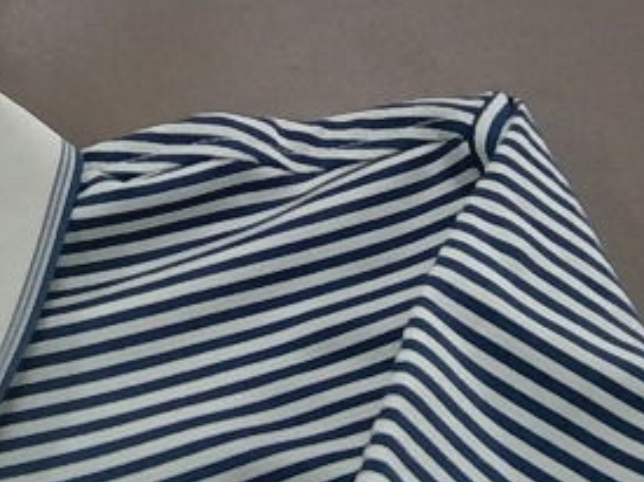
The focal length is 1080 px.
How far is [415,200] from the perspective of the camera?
0.928 feet

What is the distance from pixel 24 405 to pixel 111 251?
0.147 feet

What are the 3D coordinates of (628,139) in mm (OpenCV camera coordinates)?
(83, -28, 300)

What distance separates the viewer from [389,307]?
0.884 ft

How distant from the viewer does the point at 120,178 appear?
280 millimetres

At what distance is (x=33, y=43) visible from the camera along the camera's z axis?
30.9 centimetres

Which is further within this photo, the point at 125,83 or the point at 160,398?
the point at 125,83

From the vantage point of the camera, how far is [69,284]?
27.1 cm

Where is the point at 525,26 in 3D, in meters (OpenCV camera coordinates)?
(0.059, -0.063, 0.319)

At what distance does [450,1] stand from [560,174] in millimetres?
66

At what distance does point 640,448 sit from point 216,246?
111 mm

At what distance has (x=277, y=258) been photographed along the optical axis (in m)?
0.272

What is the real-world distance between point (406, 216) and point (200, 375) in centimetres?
6.7

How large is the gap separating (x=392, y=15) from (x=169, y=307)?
11.5cm

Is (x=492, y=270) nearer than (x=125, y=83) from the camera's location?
Yes

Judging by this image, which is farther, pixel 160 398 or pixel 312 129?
pixel 312 129

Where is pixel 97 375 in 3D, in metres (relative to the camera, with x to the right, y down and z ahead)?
(-0.054, 0.032, 0.259)

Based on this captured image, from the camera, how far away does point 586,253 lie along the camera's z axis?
26.7cm

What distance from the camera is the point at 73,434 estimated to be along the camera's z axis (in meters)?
0.253

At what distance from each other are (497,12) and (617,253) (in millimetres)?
84

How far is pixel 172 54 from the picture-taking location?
0.311 m
